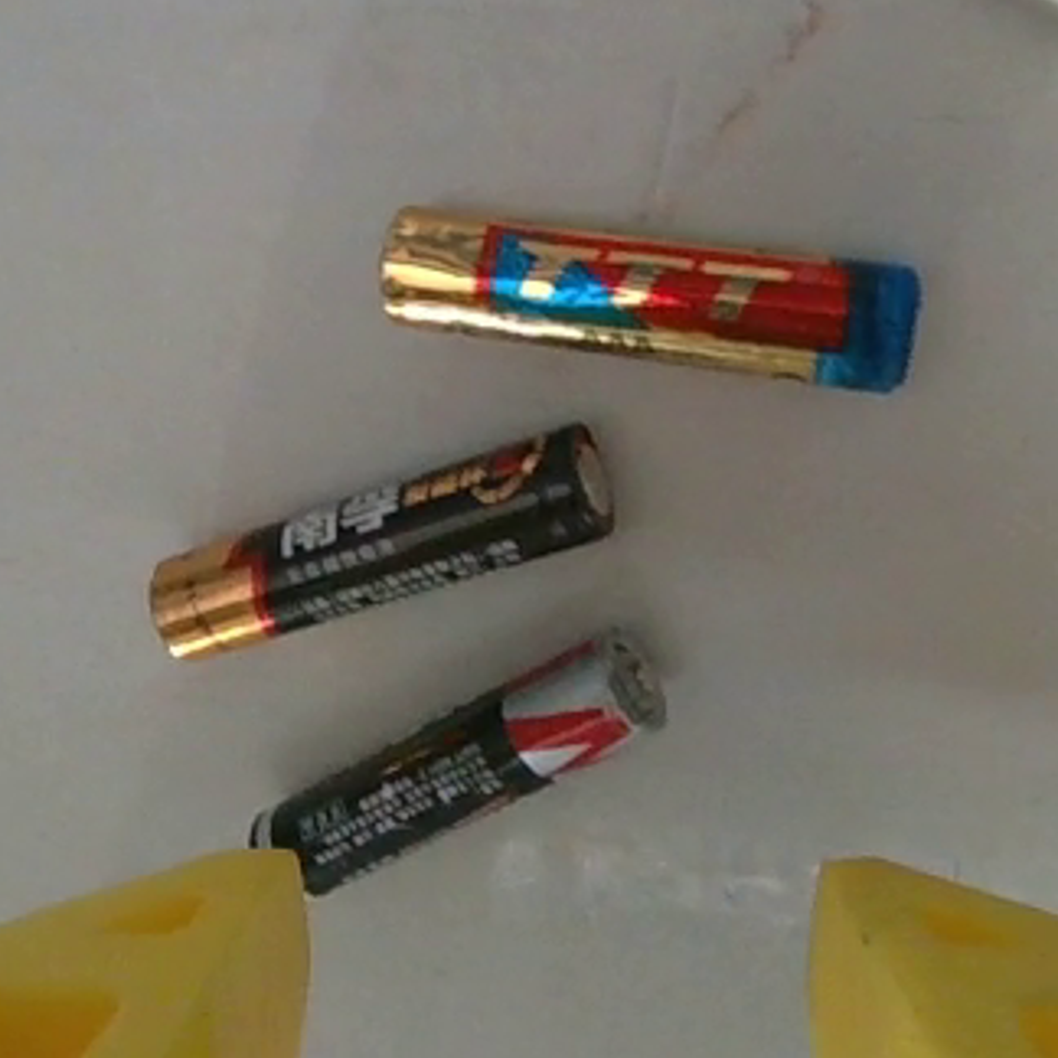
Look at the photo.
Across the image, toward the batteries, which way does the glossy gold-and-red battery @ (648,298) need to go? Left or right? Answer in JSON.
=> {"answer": "left"}
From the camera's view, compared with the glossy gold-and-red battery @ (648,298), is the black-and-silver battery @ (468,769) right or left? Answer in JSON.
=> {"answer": "left"}
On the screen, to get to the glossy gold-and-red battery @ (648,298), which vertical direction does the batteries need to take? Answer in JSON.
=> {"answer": "up"}
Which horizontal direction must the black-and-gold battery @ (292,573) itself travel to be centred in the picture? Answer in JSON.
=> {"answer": "right"}
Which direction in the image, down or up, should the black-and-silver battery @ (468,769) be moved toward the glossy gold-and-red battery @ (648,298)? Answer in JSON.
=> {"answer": "up"}
